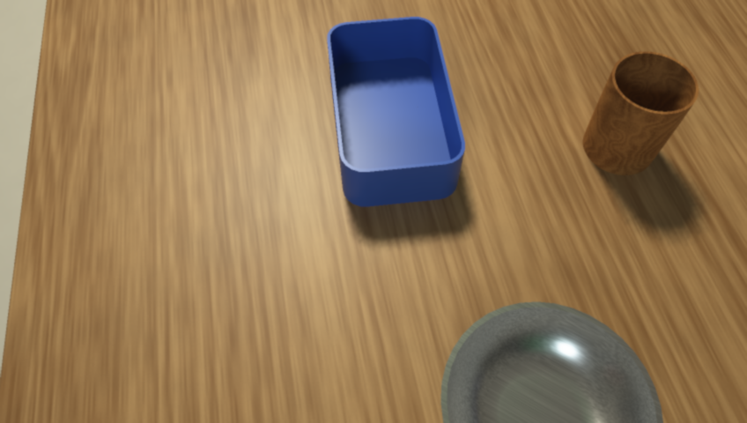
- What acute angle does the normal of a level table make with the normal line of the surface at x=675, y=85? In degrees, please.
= 89
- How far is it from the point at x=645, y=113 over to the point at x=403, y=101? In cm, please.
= 16.1
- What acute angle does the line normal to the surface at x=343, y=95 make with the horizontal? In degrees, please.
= 90
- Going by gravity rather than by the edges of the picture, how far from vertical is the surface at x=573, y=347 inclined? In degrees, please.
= 46
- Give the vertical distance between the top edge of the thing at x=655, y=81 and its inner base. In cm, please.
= 5.9
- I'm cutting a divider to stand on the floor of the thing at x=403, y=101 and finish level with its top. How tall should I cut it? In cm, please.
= 3.7
